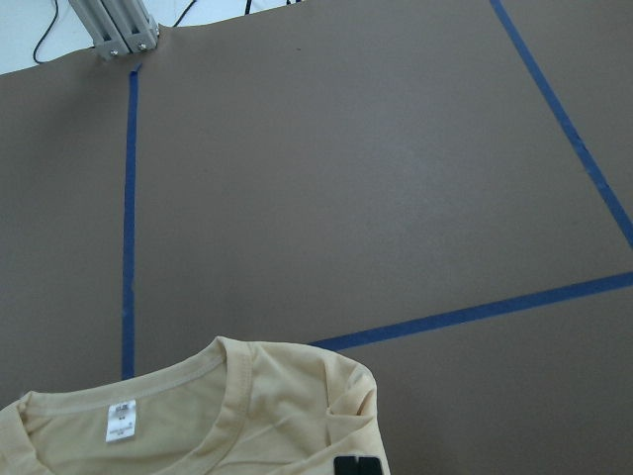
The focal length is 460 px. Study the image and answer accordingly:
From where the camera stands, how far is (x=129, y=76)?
0.509m

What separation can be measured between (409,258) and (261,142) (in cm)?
18.4

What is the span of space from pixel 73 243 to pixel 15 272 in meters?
0.055

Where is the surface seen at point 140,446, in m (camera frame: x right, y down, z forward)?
(-0.121, 0.144, 0.313)

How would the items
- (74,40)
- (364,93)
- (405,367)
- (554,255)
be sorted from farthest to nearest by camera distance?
(74,40) > (364,93) > (554,255) > (405,367)

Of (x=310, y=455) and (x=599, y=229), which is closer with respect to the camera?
(x=310, y=455)

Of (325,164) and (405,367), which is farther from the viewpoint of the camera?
(325,164)

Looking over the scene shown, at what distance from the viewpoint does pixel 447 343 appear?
32.5 cm

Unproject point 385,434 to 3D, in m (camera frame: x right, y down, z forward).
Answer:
(0.045, 0.132, 0.303)

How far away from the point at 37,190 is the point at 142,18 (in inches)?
8.35

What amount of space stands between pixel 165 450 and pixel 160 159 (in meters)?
0.262

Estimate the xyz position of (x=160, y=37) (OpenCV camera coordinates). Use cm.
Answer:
(-18.3, -23.2, 53.3)

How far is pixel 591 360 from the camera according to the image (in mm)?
306

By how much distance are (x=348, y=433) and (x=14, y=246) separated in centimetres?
34.2

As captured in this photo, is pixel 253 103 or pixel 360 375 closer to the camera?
pixel 360 375

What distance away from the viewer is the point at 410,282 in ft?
1.150

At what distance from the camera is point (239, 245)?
0.386m

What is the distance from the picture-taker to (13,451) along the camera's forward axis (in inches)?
12.64

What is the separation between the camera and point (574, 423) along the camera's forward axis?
0.950 ft

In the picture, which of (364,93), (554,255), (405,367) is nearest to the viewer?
(405,367)

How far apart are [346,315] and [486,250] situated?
0.119 meters

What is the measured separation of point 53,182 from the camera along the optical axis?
44.9cm

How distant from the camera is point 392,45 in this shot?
478mm
